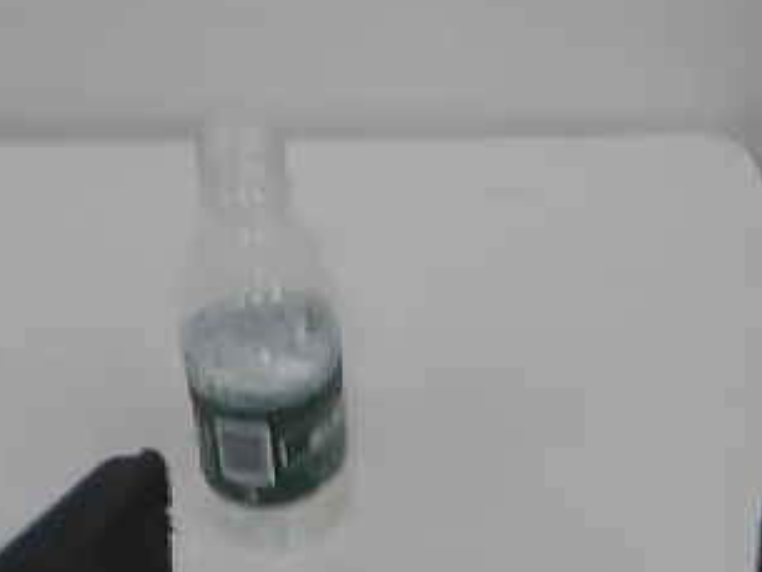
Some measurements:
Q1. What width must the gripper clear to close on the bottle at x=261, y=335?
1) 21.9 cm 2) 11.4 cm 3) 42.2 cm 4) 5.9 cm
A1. 4)

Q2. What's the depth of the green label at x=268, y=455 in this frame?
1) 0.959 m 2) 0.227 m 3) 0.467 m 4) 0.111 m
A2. 3)

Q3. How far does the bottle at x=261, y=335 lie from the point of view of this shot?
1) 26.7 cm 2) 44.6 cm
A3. 2)

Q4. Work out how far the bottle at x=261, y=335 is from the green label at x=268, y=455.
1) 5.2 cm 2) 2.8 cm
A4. 1)

